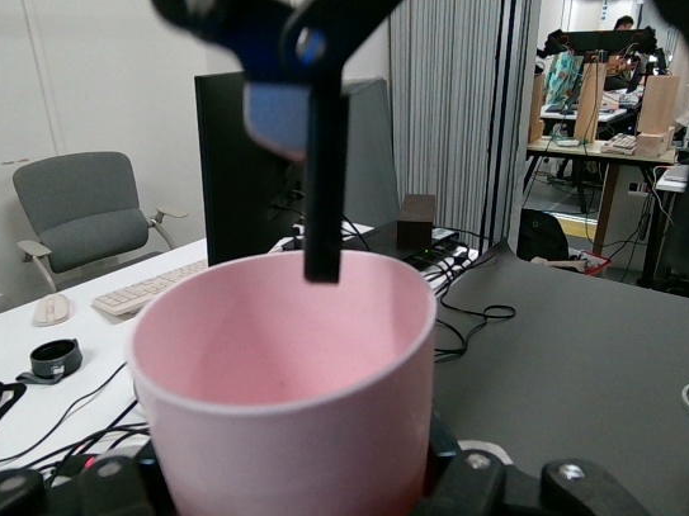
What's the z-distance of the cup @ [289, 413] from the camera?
~8.3 centimeters

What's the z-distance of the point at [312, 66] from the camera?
~10.9 centimeters

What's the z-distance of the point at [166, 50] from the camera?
~231.0 centimeters

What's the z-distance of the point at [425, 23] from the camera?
~230.1 centimeters

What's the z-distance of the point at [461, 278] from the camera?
~111.3 centimeters

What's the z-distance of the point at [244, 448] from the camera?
~8.6 centimeters

